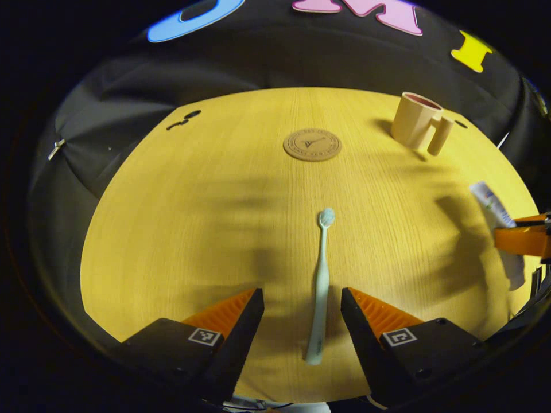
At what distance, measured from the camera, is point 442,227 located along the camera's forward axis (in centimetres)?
15.9

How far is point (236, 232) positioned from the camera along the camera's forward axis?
19.7 cm

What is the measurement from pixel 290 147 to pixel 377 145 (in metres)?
0.15

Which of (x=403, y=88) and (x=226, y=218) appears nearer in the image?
(x=226, y=218)

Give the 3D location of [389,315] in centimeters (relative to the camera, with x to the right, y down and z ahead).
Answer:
(6.8, 7.9, 7.9)

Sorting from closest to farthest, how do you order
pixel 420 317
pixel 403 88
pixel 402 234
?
pixel 420 317 < pixel 402 234 < pixel 403 88

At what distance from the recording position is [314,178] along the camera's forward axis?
0.23 metres

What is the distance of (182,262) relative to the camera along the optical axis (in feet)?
0.59

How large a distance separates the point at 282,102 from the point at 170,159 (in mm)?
295

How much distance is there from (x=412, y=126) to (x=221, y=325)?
14.55 inches

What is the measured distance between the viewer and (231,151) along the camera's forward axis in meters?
0.28

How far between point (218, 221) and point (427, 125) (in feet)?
1.15

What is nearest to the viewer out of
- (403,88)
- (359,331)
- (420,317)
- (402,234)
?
(359,331)

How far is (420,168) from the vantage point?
0.723 ft

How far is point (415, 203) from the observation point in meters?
0.19

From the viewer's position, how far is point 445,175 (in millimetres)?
206

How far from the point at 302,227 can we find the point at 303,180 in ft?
0.24

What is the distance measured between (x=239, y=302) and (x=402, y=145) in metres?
0.35

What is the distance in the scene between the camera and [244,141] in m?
0.30

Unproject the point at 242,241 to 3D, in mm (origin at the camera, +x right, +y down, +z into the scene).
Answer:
(-36, 42, 189)

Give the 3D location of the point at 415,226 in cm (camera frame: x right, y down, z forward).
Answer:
(16.4, 2.6, 16.9)

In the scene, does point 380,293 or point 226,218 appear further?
point 226,218

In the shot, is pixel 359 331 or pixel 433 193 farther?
pixel 433 193
